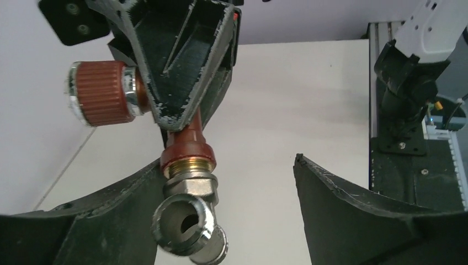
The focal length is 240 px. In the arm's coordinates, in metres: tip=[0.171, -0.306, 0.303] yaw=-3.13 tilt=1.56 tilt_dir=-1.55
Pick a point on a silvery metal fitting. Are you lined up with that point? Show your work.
Silvery metal fitting: pixel (189, 234)
Spot straight below the gripper: (282, 258)
Gap right in the picture ≈ -0.005 m
Gap up in the picture ≈ -0.055 m (measured in the arm's xy plane; from this camera angle, the point appears above the landing spot)
Picture right, in the arm's axes = (cos(yaw), sin(yaw)) = (cos(-3.13), sin(-3.13)) = (-1.000, -0.012)
Picture up, in the arm's axes = (-sin(yaw), cos(yaw)) = (0.012, -1.000)
Move = gap right · picture right + gap up · picture up = -0.005 · (-1.000, -0.012) + (-0.055) · (0.012, -1.000) = (0.004, 0.055) m
New position = tip + move = (0.171, -0.306) + (0.004, 0.055) = (0.175, -0.251) m
Length of the move = √(0.004² + 0.055²) = 0.055 m
Lined up (within 0.02 m)? 0.055 ≥ 0.02, so no
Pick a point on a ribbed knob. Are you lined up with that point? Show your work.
Ribbed knob: pixel (104, 88)
Spot straight below the gripper: (282, 258)
Gap right in the picture ≈ -0.057 m
Gap up in the picture ≈ 0.020 m
Picture right, in the arm's axes = (cos(yaw), sin(yaw)) = (cos(-3.13), sin(-3.13)) = (-1.000, -0.012)
Picture up, in the arm's axes = (-sin(yaw), cos(yaw)) = (0.012, -1.000)
Move = gap right · picture right + gap up · picture up = -0.057 · (-1.000, -0.012) + 0.020 · (0.012, -1.000) = (0.057, -0.019) m
New position = tip + move = (0.171, -0.306) + (0.057, -0.019) = (0.228, -0.325) m
Length of the move = √(0.057² + (-0.019)²) = 0.060 m
Lined up (within 0.02 m)? 0.060 ≥ 0.02, so no
